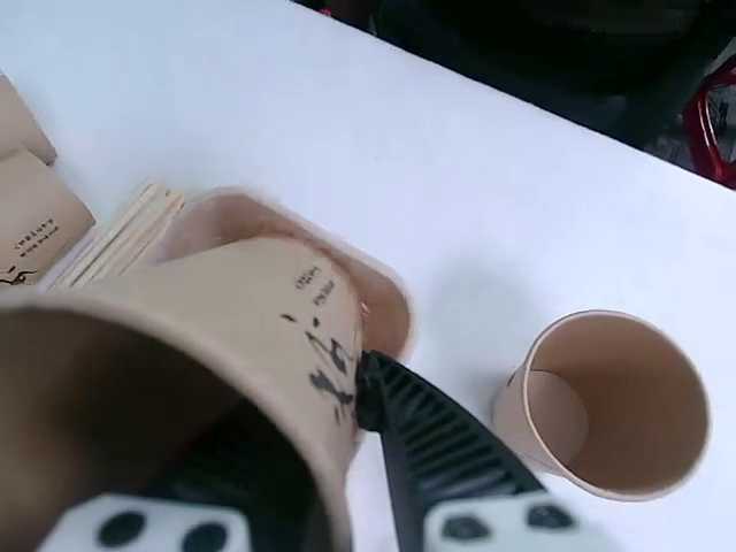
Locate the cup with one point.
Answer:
(196, 344)

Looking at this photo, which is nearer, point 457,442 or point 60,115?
point 457,442

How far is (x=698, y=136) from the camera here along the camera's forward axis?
1042 mm

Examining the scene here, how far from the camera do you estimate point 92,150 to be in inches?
13.24

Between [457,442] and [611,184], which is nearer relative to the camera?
[457,442]

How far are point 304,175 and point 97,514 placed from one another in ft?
0.918

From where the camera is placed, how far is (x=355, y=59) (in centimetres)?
37.0

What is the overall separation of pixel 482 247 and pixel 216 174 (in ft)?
0.571

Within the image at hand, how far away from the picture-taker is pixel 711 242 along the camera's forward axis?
332mm

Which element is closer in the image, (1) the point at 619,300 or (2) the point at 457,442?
(2) the point at 457,442

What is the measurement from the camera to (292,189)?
33.2 centimetres

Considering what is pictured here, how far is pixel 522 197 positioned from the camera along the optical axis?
33.6 cm

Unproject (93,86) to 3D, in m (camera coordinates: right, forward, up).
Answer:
(-0.180, 0.352, 0.122)

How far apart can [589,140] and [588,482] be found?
0.224 meters

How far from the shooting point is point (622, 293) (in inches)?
12.48

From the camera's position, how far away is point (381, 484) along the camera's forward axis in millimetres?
275

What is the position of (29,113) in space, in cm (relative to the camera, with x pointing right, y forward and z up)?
(-18.3, 28.9, 8.6)

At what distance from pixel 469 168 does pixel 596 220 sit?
8.6 centimetres
